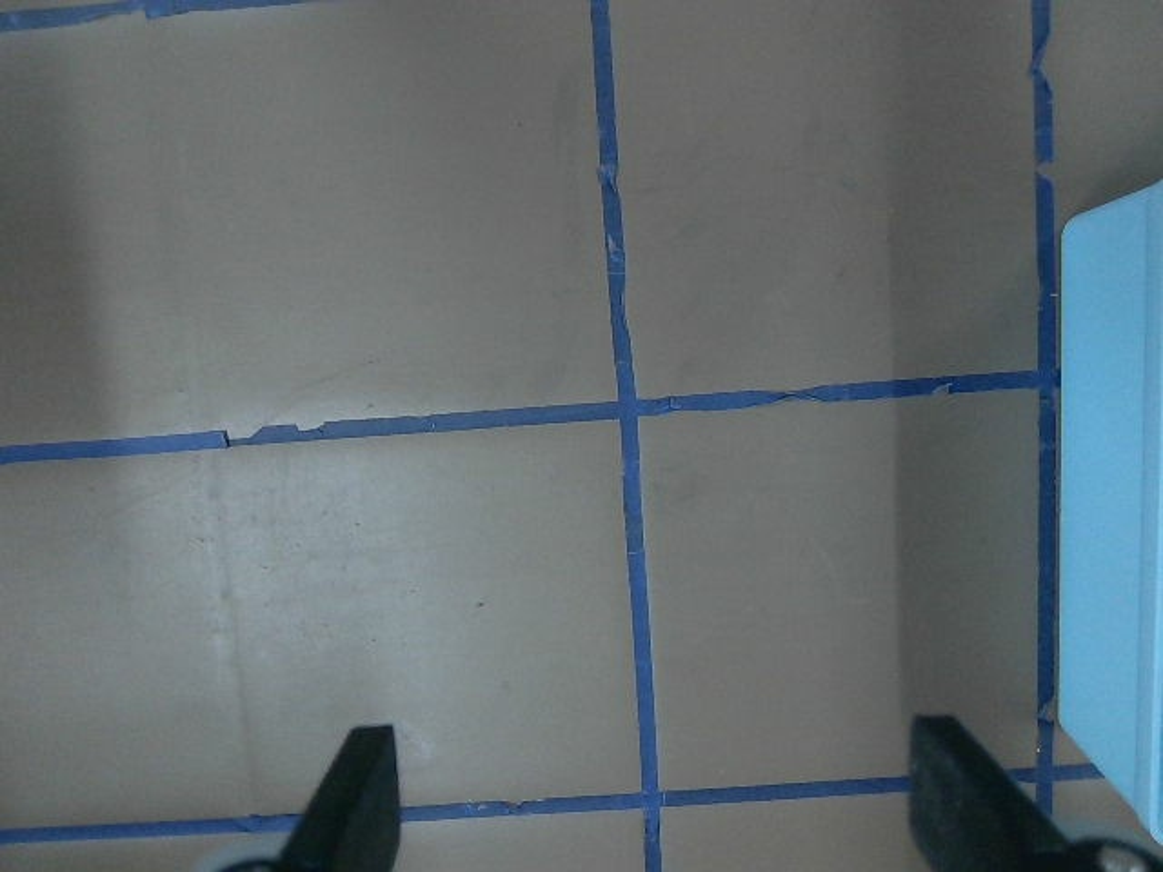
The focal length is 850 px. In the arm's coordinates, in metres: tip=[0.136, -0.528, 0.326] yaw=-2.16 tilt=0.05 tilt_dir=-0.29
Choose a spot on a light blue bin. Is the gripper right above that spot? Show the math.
Light blue bin: pixel (1113, 246)
Spot straight below the gripper: (616, 500)
Gap right in the image ≈ 0.252 m
Gap up in the image ≈ 0.131 m
Image right, in the arm's axes = (cos(yaw), sin(yaw)) = (cos(-2.16), sin(-2.16)) = (-0.556, -0.831)
Image up, in the arm's axes = (-sin(yaw), cos(yaw)) = (0.831, -0.556)
Move = gap right × image right + gap up × image up = 0.252 × (-0.556, -0.831) + 0.131 × (0.831, -0.556) = (-0.031, -0.282) m
New position = tip + move = (0.136, -0.528) + (-0.031, -0.282) = (0.105, -0.810) m
Distance to move = √((-0.031)² + (-0.282)²) = 0.284 m
Lined up (within 0.02 m)? 0.284 ≥ 0.02, so no
